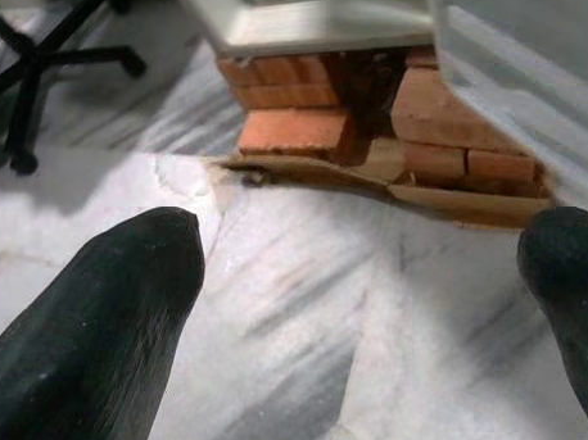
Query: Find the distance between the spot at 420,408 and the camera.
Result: 743 millimeters
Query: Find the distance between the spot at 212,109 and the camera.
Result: 1178 millimeters
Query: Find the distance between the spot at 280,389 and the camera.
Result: 834 millimeters
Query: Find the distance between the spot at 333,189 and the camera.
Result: 962 millimeters
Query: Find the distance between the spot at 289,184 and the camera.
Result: 1004 millimeters
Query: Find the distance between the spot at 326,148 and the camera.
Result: 925 millimeters
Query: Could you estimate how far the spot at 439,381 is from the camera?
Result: 749 millimeters
